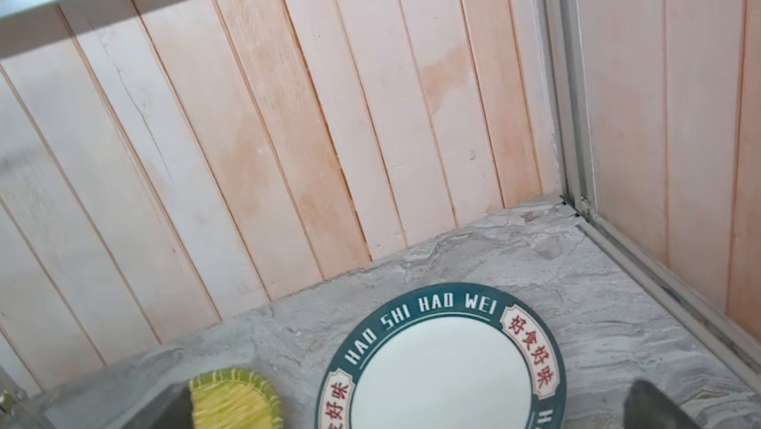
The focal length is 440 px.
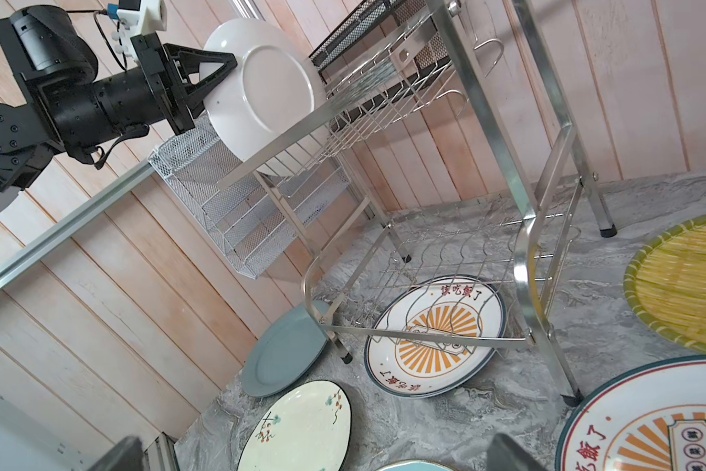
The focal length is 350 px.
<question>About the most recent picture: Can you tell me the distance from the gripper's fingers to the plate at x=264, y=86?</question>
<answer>42.5 centimeters</answer>
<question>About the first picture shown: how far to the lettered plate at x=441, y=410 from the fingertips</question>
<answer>31.1 centimeters</answer>
